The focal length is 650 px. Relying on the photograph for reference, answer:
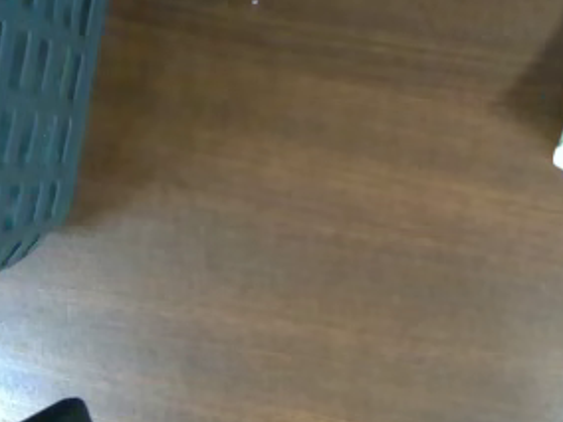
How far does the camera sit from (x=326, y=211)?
42.1 centimetres

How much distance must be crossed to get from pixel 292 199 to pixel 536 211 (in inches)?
6.26

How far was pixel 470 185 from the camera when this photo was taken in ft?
1.325

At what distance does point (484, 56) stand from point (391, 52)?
0.198ft

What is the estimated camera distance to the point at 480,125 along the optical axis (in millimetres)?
400

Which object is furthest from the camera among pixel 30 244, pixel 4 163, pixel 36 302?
pixel 36 302

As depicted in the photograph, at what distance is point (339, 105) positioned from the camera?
1.364 feet

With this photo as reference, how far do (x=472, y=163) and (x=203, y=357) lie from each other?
0.711 ft

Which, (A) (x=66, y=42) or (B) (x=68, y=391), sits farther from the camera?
(B) (x=68, y=391)

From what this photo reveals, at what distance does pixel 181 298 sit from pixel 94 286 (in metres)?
0.056

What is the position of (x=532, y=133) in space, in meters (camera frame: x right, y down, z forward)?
(0.162, -0.050, 0.395)

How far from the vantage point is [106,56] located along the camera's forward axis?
44.0 centimetres

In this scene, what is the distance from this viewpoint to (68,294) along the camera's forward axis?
1.488ft

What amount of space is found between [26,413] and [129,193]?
6.28 inches

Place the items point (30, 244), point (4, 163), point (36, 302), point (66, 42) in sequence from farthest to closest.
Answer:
point (36, 302) → point (30, 244) → point (66, 42) → point (4, 163)

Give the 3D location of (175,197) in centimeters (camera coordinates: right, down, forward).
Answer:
(-6.5, -0.9, 43.8)

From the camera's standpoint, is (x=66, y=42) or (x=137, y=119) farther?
(x=137, y=119)

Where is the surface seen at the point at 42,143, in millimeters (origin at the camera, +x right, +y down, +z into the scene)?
(-127, -37, 387)

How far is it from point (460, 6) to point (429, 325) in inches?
8.22

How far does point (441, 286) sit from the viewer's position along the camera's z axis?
411 mm

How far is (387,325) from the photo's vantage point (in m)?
0.419

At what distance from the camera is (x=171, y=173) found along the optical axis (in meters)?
0.437
